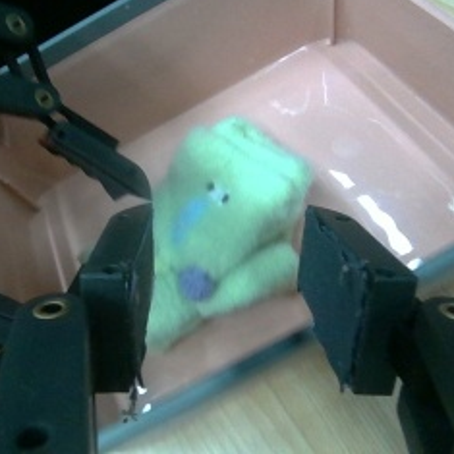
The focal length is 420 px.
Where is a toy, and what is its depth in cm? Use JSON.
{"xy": [223, 230], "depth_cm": 18.4}
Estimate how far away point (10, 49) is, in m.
0.14
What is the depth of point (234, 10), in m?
0.24
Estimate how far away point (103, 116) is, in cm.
26.2
